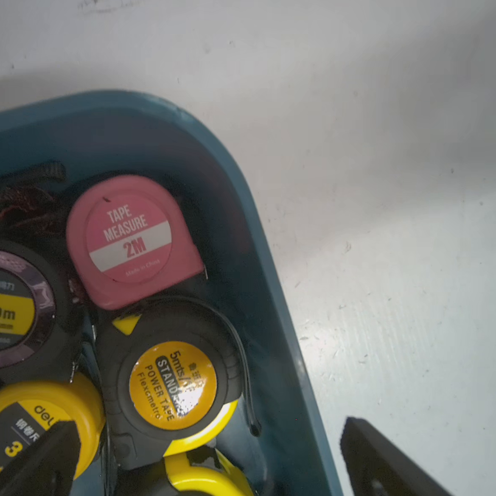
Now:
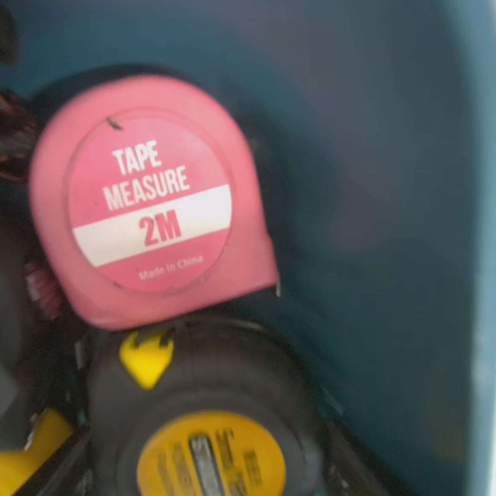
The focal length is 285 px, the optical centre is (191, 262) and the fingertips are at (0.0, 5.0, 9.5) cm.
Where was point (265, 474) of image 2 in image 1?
[203, 375]
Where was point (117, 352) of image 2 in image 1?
[112, 322]
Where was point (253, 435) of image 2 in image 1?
[191, 352]
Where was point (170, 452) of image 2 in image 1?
[146, 371]
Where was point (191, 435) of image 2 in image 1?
[157, 359]
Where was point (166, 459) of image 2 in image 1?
[144, 375]
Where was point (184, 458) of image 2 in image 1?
[154, 373]
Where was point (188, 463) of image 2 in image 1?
[157, 376]
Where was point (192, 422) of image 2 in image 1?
[156, 351]
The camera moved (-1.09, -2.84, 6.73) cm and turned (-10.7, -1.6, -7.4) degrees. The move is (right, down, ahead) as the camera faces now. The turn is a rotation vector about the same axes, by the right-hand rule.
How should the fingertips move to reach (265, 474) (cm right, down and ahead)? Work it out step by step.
Match in image 1: (203, 375)
Lens distortion: small
With the camera's turn undone = (203, 375) rotated by (10.7, 1.6, 7.4) degrees = (200, 318)
Shift in y = 318 - 474 = -156 px
Pixels from centre = 318 - 262 = 56 px
Depth = (focal length * move down - pixels from centre * move ahead) / shift = (285 * (-2.84) - 56 * 6.73) / (-156) = (-809.4 - 376.88) / (-156) = -1186.28 / (-156) = 7.6 cm
Right of the camera: about 1.9 cm
Down from the camera: about 5.3 cm
From the fingertips = (right, down, depth) - fingertips = (1.9, 5.3, 7.6) - (0.0, 5.0, 9.5) = (1.9, 0.3, -1.9) cm
Between the fingers? yes
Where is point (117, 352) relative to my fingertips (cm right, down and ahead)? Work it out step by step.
Match in image 1: (112, 322)
Lens distortion: small
With the camera's turn undone = (112, 322) rotated by (10.7, 1.6, 7.4) degrees = (118, 258)
Shift in y = 258 - 352 = -94 px
Pixels from centre = 258 - 262 = -4 px
Depth = (focal length * move down - pixels from centre * move ahead) / shift = (285 * (-2.84) - (-4) * 6.73) / (-94) = (-809.4 - (-26.92)) / (-94) = -782.48 / (-94) = 8.3 cm
Right of the camera = (x - centre x) * depth / focal length = (117 - 191) * 8.3 / 285 = -2.2 cm
Down from the camera = (y - centre y) * depth / focal length = (352 - 262) * 8.3 / 285 = 2.6 cm
From the fingertips = (right, down, depth) - fingertips = (-2.2, 2.6, 8.3) - (0.0, 5.0, 9.5) = (-2.2, -2.4, -1.2) cm
Between the fingers? no
